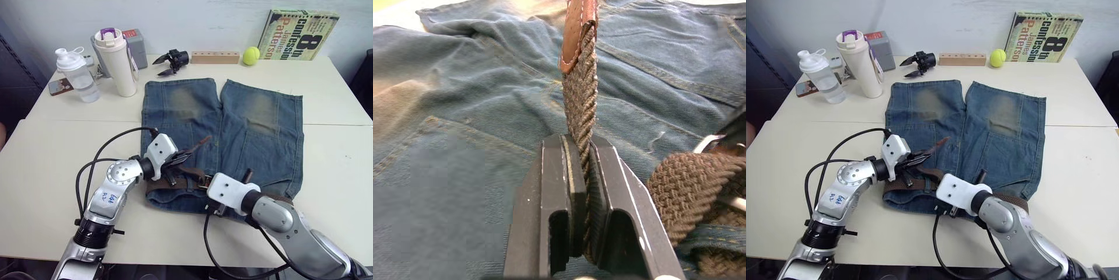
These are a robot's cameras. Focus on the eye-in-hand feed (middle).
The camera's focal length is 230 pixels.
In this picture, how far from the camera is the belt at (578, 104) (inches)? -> 3.1 inches
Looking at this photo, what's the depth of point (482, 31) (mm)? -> 268 millimetres
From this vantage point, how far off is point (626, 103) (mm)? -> 191 millimetres
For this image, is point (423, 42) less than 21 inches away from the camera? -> yes
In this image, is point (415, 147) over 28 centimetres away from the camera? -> no
